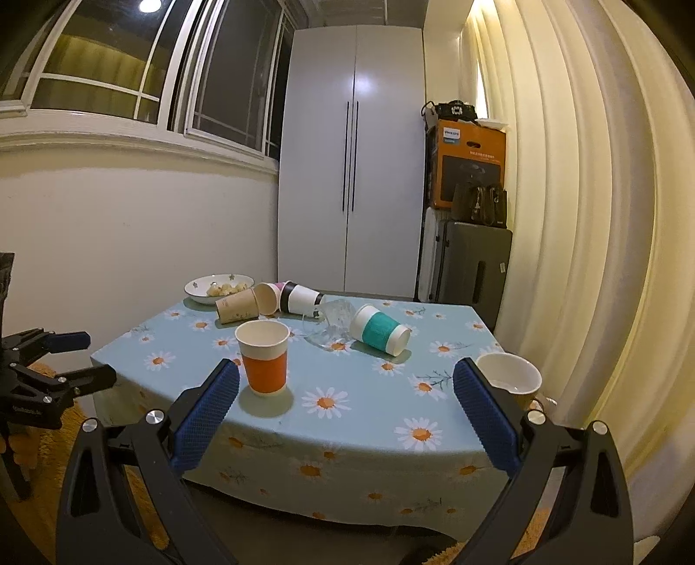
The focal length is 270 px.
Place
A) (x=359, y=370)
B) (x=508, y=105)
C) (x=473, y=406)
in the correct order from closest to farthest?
(x=473, y=406), (x=359, y=370), (x=508, y=105)

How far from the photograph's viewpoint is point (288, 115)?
1597 mm

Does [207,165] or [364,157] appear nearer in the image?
[207,165]

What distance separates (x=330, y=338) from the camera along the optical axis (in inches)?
20.15

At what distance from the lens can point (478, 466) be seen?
0.796 feet

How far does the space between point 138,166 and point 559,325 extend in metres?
1.65

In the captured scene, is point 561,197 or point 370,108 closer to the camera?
point 561,197

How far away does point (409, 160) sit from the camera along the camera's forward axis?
1594 mm

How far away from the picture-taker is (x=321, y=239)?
72.20 inches

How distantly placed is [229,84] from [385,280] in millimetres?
1614

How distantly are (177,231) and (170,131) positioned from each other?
0.41 metres

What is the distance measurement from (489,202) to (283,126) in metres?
1.46

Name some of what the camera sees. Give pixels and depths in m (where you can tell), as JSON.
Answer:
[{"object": "black-and-white cup", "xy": [300, 298], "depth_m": 0.583}, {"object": "brown mug", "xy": [509, 376], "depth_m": 0.307}, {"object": "clear glass", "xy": [333, 324]}, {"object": "brown paper cup", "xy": [236, 305], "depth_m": 0.532}, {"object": "teal-banded cup", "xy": [379, 330], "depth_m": 0.451}, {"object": "orange-banded paper cup", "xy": [263, 357], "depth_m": 0.309}]

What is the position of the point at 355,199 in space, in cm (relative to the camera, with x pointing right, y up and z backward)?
(7.9, 59.8, -172.2)

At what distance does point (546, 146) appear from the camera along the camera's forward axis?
2.635 feet

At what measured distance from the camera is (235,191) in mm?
1286

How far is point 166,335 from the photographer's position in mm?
462

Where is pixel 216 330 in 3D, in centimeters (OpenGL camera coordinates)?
(-26.7, -8.8, -50.8)
